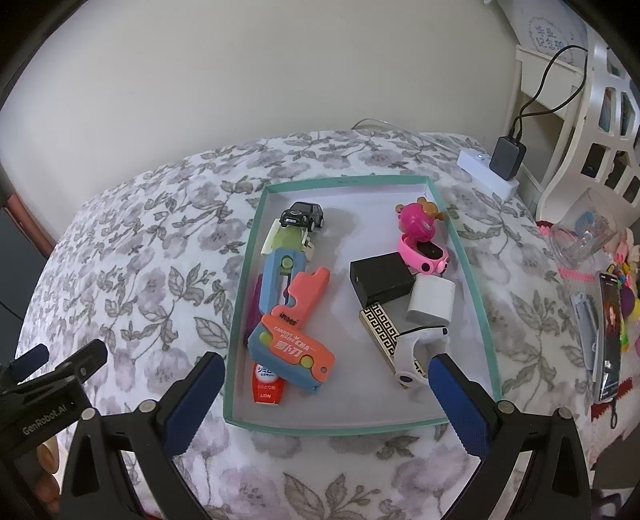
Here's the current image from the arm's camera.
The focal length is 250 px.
Report the depth value at the point at <436, 150>. I need it in centimeters.
Approximately 39.2 cm
Farther one, the point at <289, 271> or the point at <169, 97>?
The point at <169, 97>
Can you tell me whether the point at <265, 95> or the point at <115, 265> is closer to the camera?
The point at <115, 265>
Tell me how far into the scene the point at <440, 133> sits, measured from the camera. I need it in centimeters.
Approximately 43.4 cm
Tell me how far into the scene the point at <261, 120> sits, measured from the camera. I need it in centimeters.
Approximately 46.1 cm
